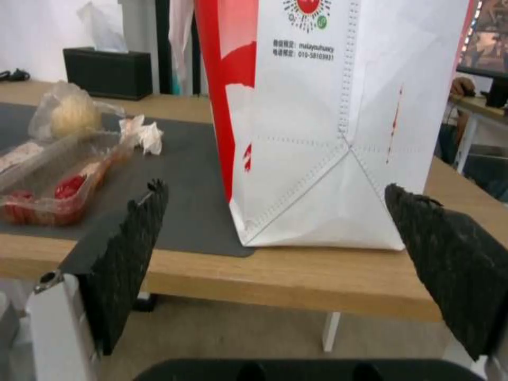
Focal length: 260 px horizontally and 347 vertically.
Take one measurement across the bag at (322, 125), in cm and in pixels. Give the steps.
Actual size ≈ 25.1 cm
Edges: (214, 125), (440, 125)
Size in the image = 440 − 214 = 226 px
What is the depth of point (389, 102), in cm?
25.7
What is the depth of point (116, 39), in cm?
75.1
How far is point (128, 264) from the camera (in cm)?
8.6
